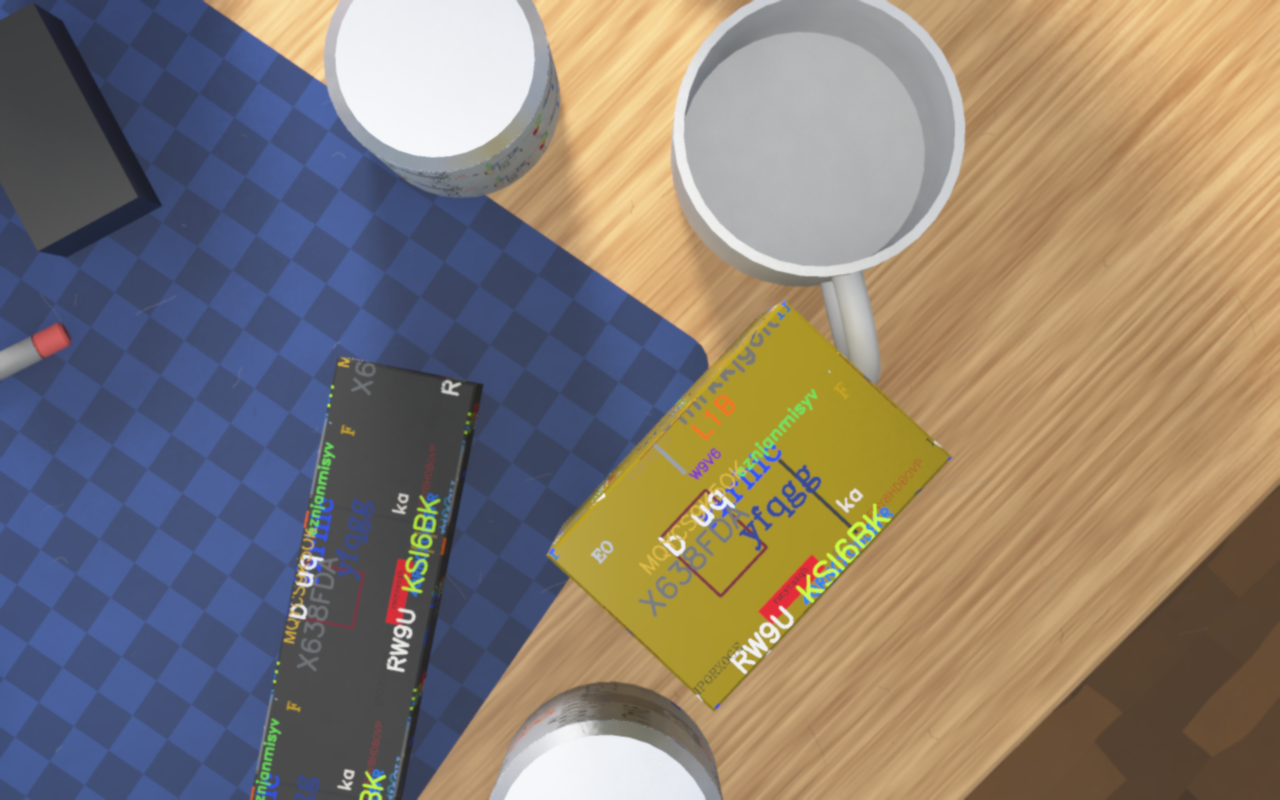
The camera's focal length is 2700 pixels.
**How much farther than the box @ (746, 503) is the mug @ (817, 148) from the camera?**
6.3 inches

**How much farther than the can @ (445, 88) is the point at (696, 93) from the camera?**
4.7 inches

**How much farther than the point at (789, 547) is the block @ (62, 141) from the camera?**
4.7 inches

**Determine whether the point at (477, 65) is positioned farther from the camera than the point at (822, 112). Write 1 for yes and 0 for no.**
0

